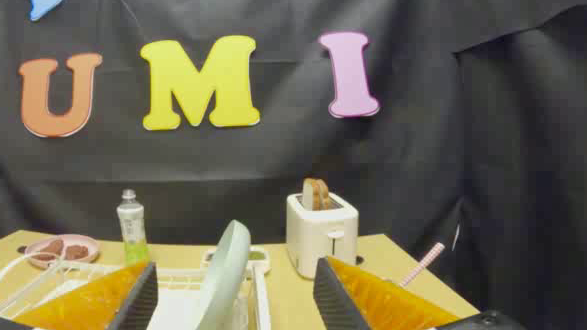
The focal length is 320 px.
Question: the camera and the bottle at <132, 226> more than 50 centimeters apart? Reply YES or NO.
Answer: YES

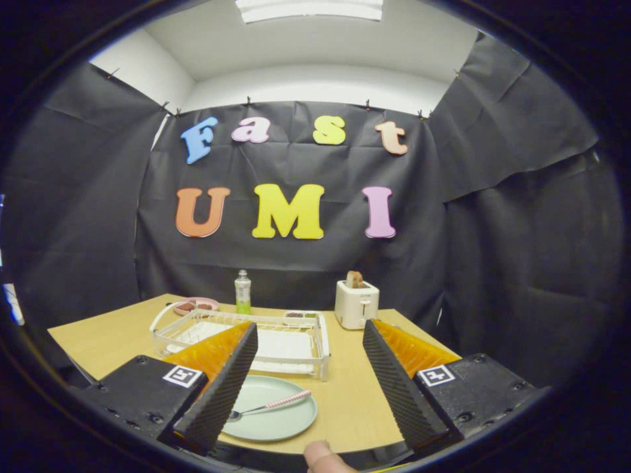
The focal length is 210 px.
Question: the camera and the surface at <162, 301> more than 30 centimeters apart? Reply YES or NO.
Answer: YES

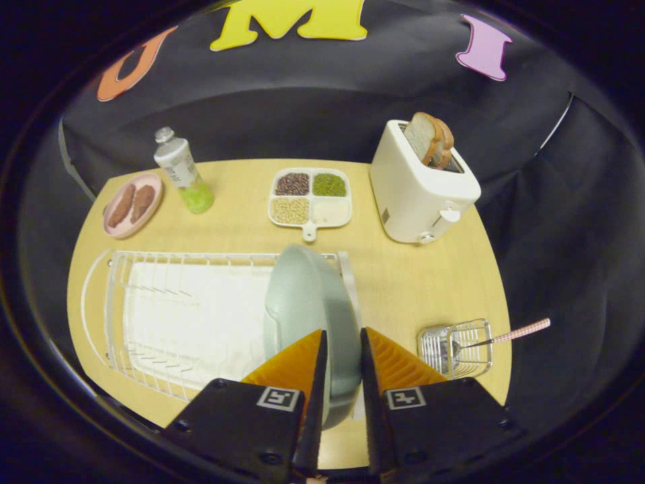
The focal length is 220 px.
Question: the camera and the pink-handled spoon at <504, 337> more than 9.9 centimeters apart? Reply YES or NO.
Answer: YES

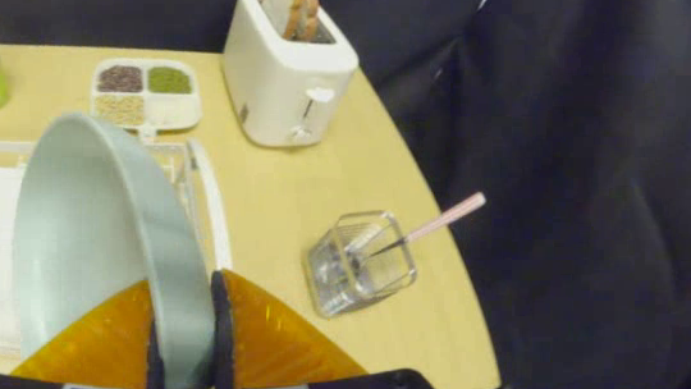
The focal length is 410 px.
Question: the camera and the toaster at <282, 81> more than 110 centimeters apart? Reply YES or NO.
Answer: NO

